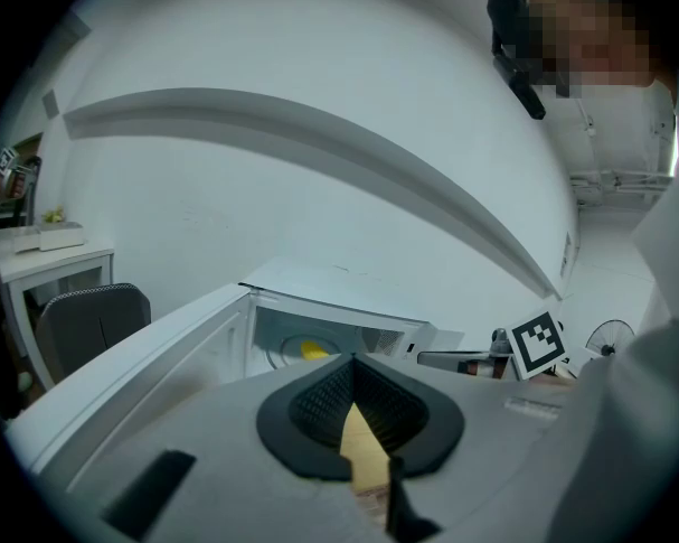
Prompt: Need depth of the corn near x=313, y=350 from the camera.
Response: 38.6 cm or so.

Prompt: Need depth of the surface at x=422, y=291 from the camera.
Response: 82.5 cm or so.

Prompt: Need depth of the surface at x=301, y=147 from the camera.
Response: 60.5 cm or so.

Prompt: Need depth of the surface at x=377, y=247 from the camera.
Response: 73.9 cm or so.

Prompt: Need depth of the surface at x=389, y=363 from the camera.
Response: 9.2 cm or so.

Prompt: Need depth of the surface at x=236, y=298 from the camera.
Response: 19.6 cm or so.

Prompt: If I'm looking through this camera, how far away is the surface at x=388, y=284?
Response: It's 78.1 cm away.

